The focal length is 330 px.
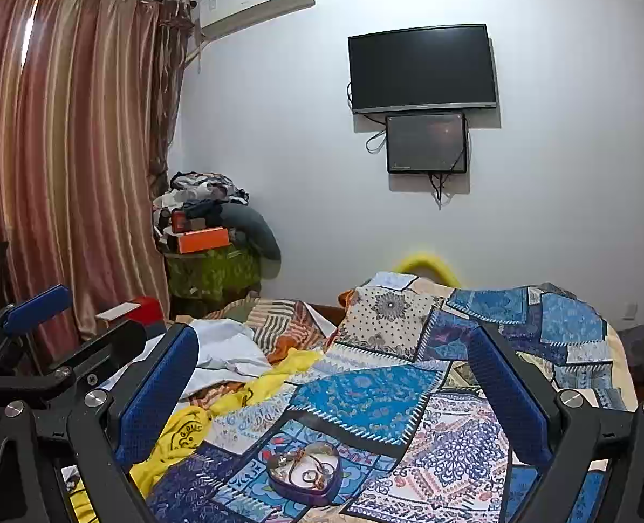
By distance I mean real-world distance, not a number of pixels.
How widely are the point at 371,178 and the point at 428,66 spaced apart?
26.20 inches

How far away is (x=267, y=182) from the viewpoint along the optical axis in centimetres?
199.3

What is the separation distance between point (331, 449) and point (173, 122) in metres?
2.375

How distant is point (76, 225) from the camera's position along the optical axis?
1.482 m

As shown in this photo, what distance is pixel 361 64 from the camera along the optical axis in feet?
4.888

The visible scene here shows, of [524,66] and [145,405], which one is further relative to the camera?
[524,66]

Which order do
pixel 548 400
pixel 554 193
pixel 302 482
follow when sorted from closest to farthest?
pixel 548 400, pixel 302 482, pixel 554 193

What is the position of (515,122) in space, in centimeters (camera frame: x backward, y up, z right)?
(-130.0, 65.0, 93.1)

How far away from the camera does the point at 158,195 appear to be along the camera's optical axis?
6.892 ft

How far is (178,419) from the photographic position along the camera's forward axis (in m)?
0.690

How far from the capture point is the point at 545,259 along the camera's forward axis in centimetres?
140.5

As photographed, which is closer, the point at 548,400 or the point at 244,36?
the point at 548,400

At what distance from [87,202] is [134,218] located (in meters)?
0.314

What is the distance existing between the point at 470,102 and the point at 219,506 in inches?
65.52

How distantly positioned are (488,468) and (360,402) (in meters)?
0.268

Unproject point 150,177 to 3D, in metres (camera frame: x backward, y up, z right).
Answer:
(-2.015, 0.553, -1.176)

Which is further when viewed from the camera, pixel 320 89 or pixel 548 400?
pixel 320 89

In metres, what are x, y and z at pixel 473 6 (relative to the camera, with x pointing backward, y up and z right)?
(-1.194, 1.287, 0.776)

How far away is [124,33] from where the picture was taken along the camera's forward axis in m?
1.547

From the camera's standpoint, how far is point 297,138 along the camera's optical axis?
72.21 inches

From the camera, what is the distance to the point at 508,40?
1.181m

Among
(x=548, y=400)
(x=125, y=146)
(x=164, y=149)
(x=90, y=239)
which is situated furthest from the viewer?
(x=164, y=149)

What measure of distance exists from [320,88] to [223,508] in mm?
1878
